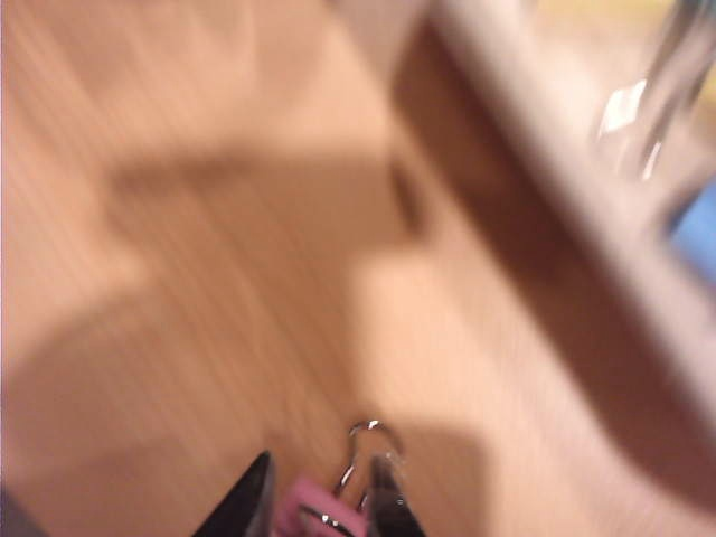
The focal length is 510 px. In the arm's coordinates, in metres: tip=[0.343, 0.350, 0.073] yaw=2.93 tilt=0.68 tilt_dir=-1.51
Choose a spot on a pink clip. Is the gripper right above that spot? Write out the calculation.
Pink clip: at (308, 519)
Where the gripper would land: (354, 432)
Gap right in the image ≈ -0.011 m
Gap up in the image ≈ -0.022 m
Image right, in the arm's axes = (cos(yaw), sin(yaw)) = (cos(2.93), sin(2.93)) = (-0.978, 0.210)
Image up, in the arm's axes = (-sin(yaw), cos(yaw)) = (-0.210, -0.978)
Move = gap right · image right + gap up · image up = -0.011 · (-0.978, 0.210) + (-0.022) · (-0.210, -0.978) = (0.015, 0.019) m
Target = tip + move = (0.343, 0.350) + (0.015, 0.019) = (0.358, 0.369) m
Length of the move = √(0.015² + 0.019²) = 0.024 m
Lined up (within 0.02 m)? 0.024 ≥ 0.02, so no
